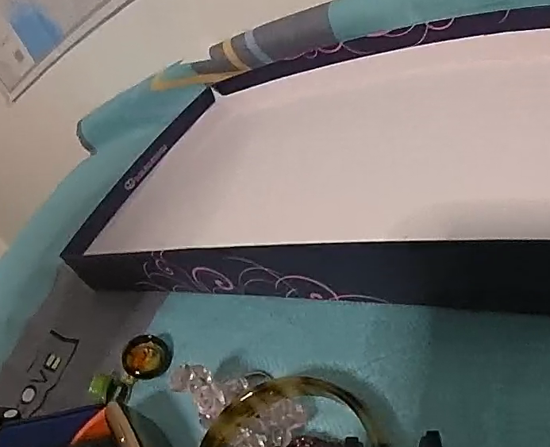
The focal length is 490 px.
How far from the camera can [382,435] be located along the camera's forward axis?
0.126m

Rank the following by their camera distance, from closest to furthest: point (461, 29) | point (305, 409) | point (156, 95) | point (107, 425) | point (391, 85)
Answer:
point (305, 409) → point (107, 425) → point (461, 29) → point (391, 85) → point (156, 95)

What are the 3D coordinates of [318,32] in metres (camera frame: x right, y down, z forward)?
(0.029, -0.161, 0.386)

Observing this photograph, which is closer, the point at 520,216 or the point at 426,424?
the point at 426,424

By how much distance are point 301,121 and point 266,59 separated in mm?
153

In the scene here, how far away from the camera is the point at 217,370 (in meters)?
0.185

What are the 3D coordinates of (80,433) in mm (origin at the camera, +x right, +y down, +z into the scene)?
(-82, 78, 172)

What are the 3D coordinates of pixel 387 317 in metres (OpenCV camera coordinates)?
(0.038, 0.032, 0.158)

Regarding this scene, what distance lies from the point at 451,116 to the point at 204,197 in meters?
0.155

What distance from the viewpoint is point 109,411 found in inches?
6.52

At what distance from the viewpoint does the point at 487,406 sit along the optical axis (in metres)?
0.114

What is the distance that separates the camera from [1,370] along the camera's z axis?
31.8 cm

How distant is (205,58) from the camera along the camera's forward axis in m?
0.475

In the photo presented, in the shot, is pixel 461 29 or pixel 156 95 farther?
pixel 156 95

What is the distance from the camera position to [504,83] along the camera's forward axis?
23.2 cm

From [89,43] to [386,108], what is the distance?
459 mm

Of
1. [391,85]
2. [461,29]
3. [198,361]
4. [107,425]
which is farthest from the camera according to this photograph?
[391,85]

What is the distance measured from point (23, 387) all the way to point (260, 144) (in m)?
0.220

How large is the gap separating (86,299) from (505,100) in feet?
0.896

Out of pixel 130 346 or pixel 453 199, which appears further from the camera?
pixel 130 346

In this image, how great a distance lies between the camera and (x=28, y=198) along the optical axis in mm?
1022

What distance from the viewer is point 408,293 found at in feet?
0.494

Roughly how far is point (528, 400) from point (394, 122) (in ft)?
0.575
